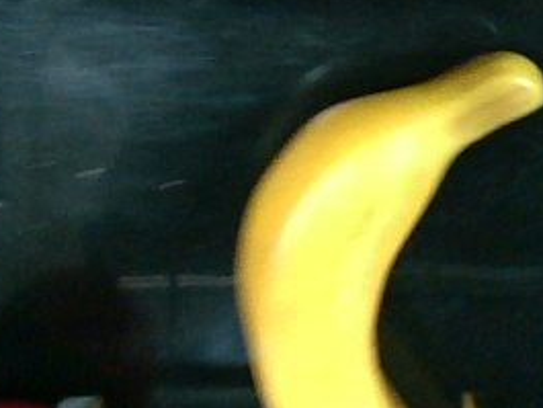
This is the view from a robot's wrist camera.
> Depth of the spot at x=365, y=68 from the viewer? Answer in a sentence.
The distance between the camera and the spot at x=365, y=68 comes out to 0.217 meters.
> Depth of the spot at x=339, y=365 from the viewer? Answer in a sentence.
The distance between the camera and the spot at x=339, y=365 comes out to 0.215 meters.
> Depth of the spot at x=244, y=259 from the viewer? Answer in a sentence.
The distance between the camera and the spot at x=244, y=259 comes out to 0.216 meters.
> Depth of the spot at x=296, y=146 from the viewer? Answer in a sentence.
The distance between the camera and the spot at x=296, y=146 comes out to 0.207 meters.
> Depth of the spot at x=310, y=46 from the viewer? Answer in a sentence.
The distance between the camera and the spot at x=310, y=46 comes out to 0.214 meters.
